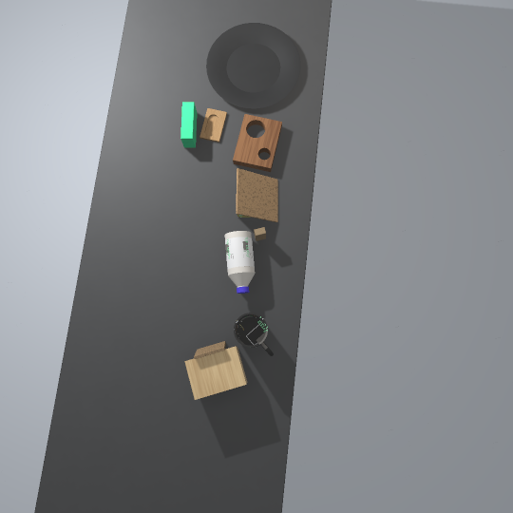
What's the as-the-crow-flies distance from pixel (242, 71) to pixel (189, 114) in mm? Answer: 208
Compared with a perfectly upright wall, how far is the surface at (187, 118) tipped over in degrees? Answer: 90
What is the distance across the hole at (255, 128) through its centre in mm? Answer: 50
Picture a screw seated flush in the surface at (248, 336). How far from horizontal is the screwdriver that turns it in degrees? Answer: 90
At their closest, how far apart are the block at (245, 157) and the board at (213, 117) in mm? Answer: 50
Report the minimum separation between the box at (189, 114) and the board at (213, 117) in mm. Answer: 10
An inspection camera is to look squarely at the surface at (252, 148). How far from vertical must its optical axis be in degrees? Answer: 0
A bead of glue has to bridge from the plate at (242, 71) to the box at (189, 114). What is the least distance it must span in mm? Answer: 71
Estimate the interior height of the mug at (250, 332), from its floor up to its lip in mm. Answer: 93
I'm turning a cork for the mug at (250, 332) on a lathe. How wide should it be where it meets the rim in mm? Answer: 69
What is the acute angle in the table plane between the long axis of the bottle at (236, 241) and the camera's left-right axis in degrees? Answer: 85
